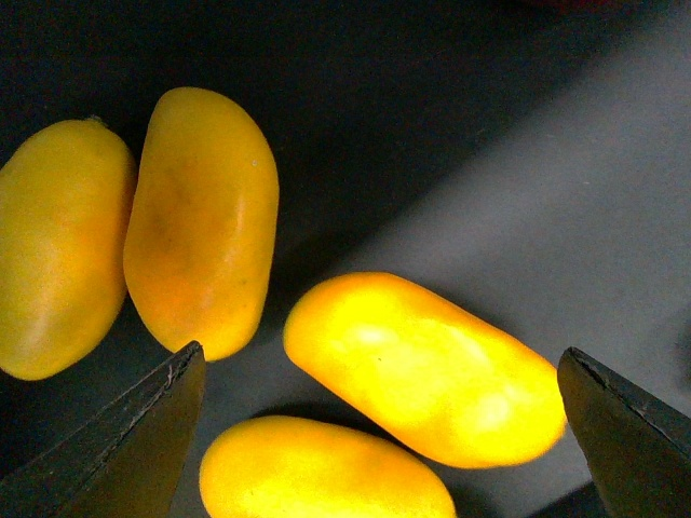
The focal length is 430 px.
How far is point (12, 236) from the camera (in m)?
0.171
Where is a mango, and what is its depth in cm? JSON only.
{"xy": [205, 210], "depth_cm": 16.6}
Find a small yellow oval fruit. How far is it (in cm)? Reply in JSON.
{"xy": [274, 466], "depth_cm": 17.3}
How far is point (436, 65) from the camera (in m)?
0.201
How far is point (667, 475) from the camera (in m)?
0.071
